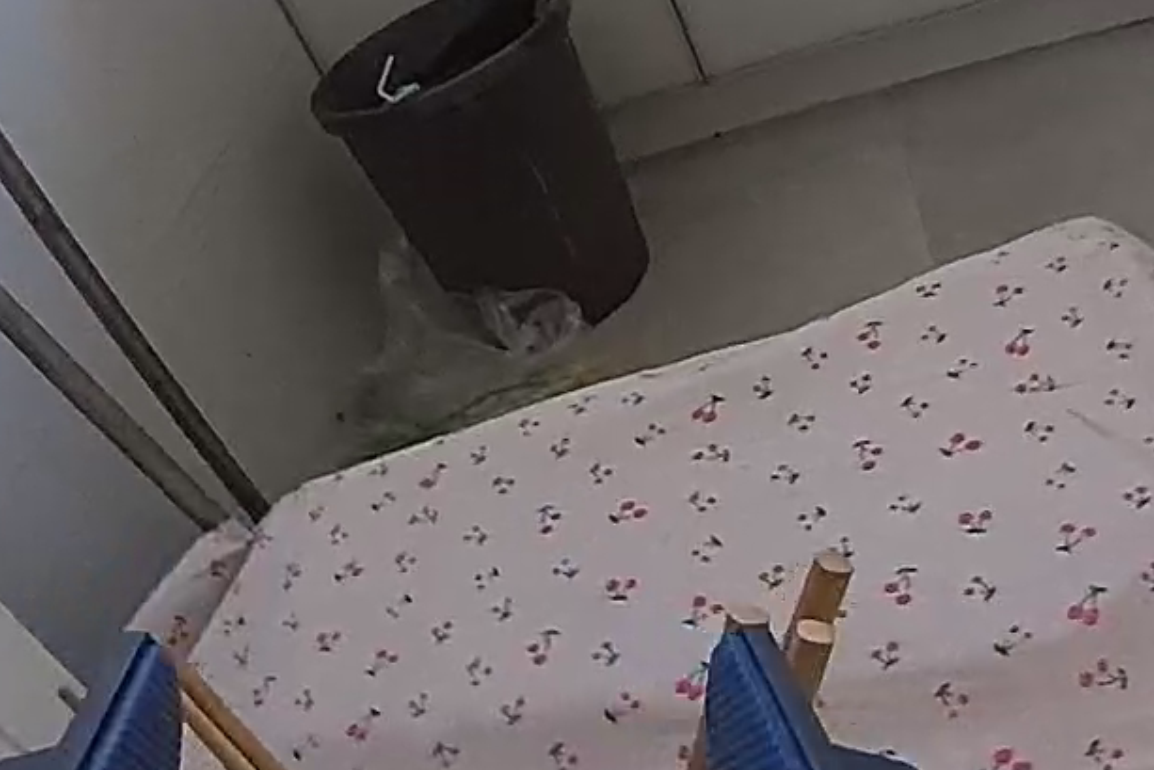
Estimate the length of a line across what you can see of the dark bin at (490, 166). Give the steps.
Actual size ~ 21.2 cm
Edge pixels: (384, 201), (604, 130)
Size in pixels = sqrt((604 - 384)**2 + (201 - 130)**2) = 231 px
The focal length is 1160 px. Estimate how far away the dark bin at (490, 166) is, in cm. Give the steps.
Distance from the camera = focal length * actual size / size in pixels = 1160 * 21.2 / 231 = 106.5 cm
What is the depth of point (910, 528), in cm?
43.3
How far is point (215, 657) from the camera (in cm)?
58.1
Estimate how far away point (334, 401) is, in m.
1.128
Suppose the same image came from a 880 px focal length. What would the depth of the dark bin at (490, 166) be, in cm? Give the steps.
Distance from the camera = focal length * actual size / size in pixels = 880 * 21.2 / 231 = 80.8 cm
